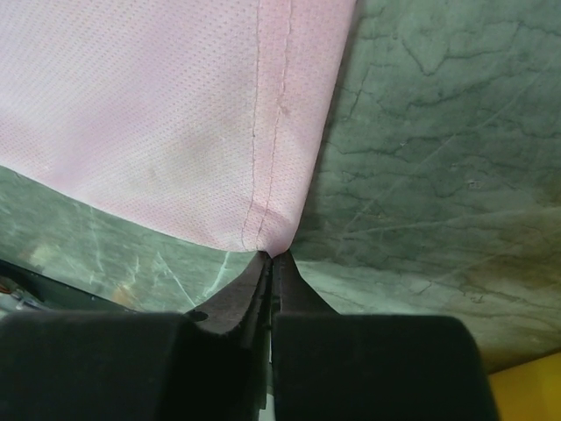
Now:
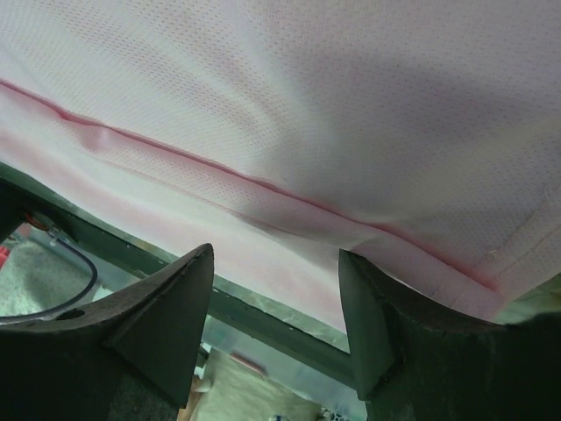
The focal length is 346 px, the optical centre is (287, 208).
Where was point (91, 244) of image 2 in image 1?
[58, 302]
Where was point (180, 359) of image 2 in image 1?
on the gripper
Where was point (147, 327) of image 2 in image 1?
on the gripper
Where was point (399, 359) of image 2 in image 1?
on the gripper
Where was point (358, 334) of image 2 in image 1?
on the gripper
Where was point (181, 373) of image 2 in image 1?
on the gripper
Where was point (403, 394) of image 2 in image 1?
on the gripper
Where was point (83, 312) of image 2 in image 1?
on the gripper
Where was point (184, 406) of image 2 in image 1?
on the gripper
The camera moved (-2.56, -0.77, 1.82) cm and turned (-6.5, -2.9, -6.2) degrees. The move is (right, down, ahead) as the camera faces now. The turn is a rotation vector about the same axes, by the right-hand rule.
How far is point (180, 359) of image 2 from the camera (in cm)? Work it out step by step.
Same point in image 1: it moves with the camera, so can't triangulate
Estimated depth ≈ 10.2 cm
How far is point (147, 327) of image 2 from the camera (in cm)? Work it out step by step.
Same point in image 1: it moves with the camera, so can't triangulate
Estimated depth ≈ 8.0 cm
